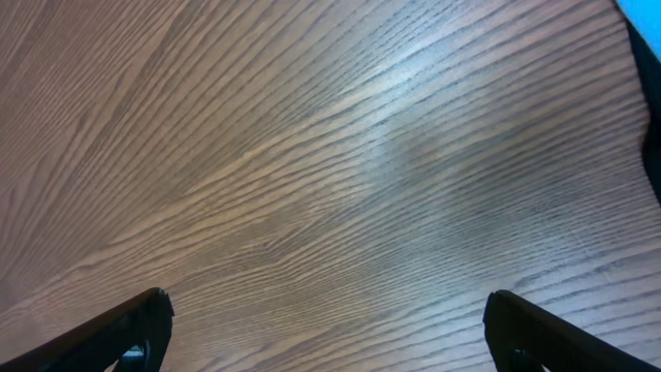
From the lens, point column 227, row 283 is about 0.32 meters away.
From the lens, point column 302, row 313 is about 0.29 meters away.
From the lens, point column 167, row 92 is about 0.28 meters away.
From the lens, point column 132, row 340 is about 0.08 meters away.
From the lens, point column 610, row 64 is about 0.17 meters away.
From the lens, point column 251, row 264 is about 0.30 meters away.
From the viewpoint of this photo, point column 255, row 83 is 0.25 meters away.
